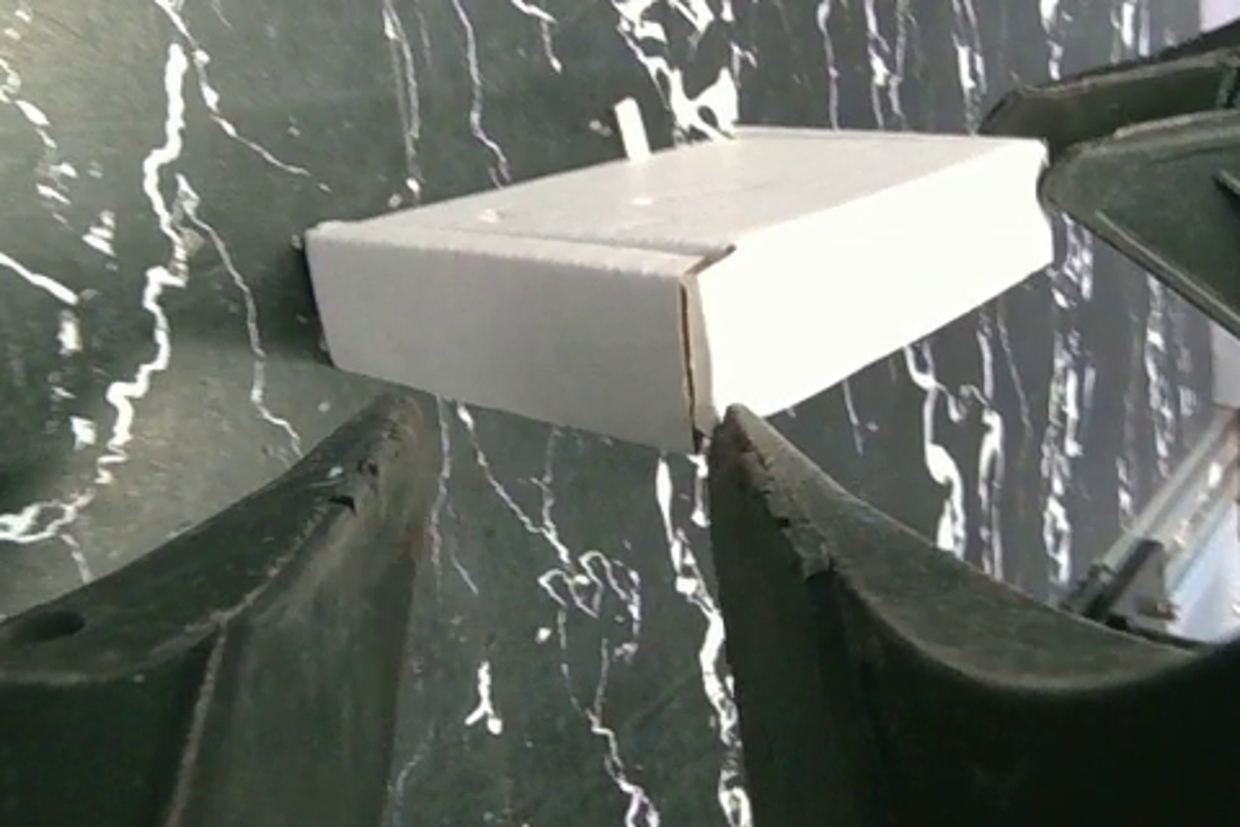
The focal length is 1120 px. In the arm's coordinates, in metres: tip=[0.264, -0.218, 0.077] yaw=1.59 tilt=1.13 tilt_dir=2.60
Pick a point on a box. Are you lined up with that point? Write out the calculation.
Box: at (610, 298)
Going straight down, the gripper lands at: (287, 385)
Offset right in the picture ≈ 0.004 m
Offset up in the picture ≈ 0.016 m
Picture right, in the arm's axes = (cos(yaw), sin(yaw)) = (cos(1.59), sin(1.59)) = (-0.019, 1.000)
Picture up, in the arm's axes = (-sin(yaw), cos(yaw)) = (-1.000, -0.019)
Move = offset right * picture right + offset up * picture up = 0.004 * (-0.019, 1.000) + 0.016 * (-1.000, -0.019) = (-0.016, 0.004) m
Goal = tip + move = (0.264, -0.218) + (-0.016, 0.004) = (0.248, -0.214) m
Length of the move = sqrt((-0.016)^2 + 0.004^2) = 0.016 m
Lined up (within 0.02 m)? 0.016 < 0.02, so yes
